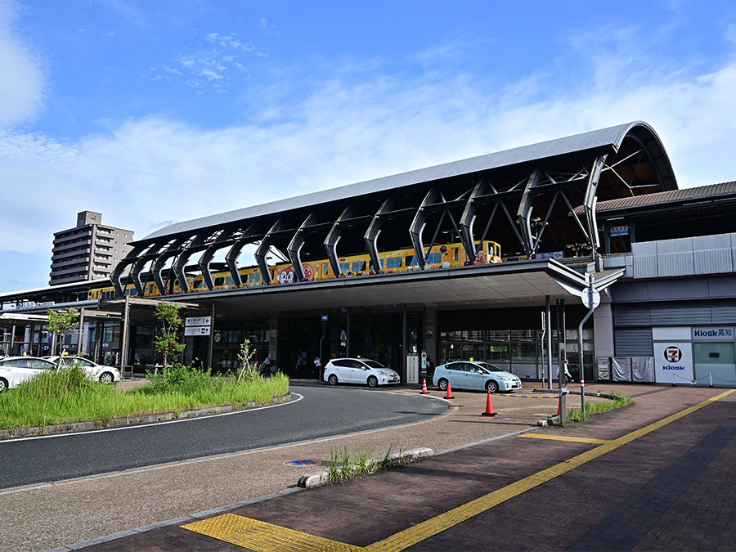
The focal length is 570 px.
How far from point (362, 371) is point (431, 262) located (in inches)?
353

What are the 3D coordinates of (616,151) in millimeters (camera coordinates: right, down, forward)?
(12487, -6254, 28484)

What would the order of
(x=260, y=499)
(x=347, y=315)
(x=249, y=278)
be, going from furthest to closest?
1. (x=249, y=278)
2. (x=347, y=315)
3. (x=260, y=499)

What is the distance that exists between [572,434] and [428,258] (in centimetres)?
2271

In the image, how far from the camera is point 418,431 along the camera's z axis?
11.8 metres

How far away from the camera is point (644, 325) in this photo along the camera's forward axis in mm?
30172

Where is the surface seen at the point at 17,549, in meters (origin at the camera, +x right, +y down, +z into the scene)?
(-2.80, 2.19, 4.53)

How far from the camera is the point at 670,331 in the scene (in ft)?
97.0

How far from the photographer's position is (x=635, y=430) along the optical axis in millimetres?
11578

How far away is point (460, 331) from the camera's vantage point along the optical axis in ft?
115

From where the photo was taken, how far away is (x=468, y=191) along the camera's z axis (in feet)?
107

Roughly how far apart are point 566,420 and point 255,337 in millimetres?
33926

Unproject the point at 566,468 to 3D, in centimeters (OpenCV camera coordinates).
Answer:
(271, 263, 774)

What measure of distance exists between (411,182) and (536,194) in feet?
24.9

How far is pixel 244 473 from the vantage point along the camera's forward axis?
7.66 metres

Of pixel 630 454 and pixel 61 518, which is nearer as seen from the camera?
pixel 61 518

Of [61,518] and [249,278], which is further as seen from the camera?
[249,278]

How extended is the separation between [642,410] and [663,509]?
37.0 ft

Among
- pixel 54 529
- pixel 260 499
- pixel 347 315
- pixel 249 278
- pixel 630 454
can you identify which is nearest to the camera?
pixel 54 529

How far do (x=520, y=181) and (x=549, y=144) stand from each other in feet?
8.62

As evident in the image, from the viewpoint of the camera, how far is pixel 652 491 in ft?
21.2

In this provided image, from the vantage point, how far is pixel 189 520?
5367 mm

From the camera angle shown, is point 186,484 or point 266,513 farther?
point 186,484
